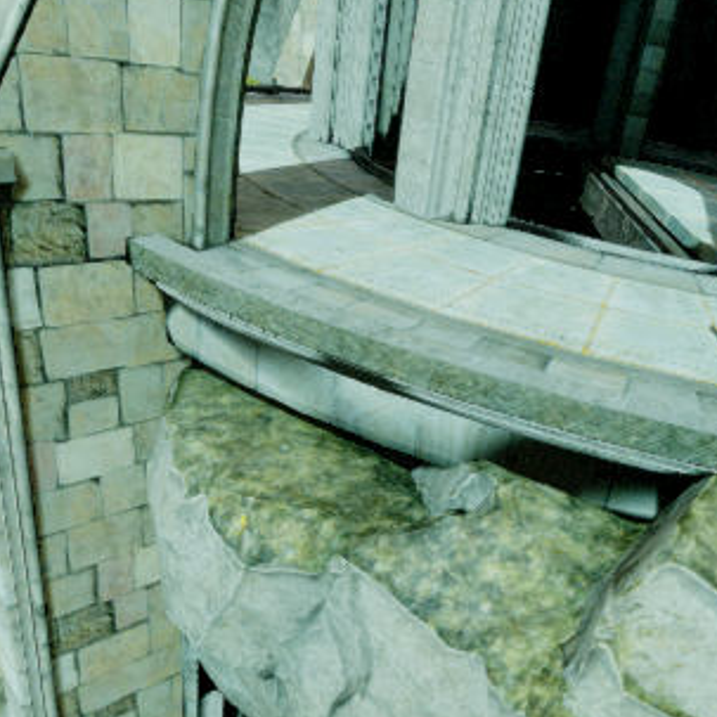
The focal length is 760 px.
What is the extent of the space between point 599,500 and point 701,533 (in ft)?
3.34

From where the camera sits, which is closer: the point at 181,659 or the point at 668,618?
the point at 668,618

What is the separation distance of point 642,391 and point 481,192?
11.7 feet

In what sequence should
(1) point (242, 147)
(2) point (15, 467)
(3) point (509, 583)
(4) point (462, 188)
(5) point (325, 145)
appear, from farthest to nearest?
(5) point (325, 145), (1) point (242, 147), (4) point (462, 188), (2) point (15, 467), (3) point (509, 583)

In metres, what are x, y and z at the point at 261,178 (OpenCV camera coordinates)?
(-0.93, -1.79, 8.08)

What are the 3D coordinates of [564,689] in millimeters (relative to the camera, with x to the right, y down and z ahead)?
(907, 1456, 3123)

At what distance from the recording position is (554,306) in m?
5.42

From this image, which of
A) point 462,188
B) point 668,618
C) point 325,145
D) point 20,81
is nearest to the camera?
point 668,618

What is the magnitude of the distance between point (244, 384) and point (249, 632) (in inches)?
67.6

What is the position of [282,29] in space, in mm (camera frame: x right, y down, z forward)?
(-1423, -6676, 16506)

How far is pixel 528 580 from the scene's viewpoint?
3677 mm

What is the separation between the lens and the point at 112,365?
18.7ft

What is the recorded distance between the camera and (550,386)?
389cm

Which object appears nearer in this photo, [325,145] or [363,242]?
[363,242]

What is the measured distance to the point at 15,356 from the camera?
17.0ft

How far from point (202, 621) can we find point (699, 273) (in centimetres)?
524

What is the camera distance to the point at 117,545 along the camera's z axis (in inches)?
248

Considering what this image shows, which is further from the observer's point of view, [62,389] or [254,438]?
[62,389]

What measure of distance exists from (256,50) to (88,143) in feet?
43.6

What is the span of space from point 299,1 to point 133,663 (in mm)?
12940

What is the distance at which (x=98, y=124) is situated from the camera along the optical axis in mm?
5040

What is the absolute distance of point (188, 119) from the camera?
537 centimetres

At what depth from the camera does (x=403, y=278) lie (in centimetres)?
561
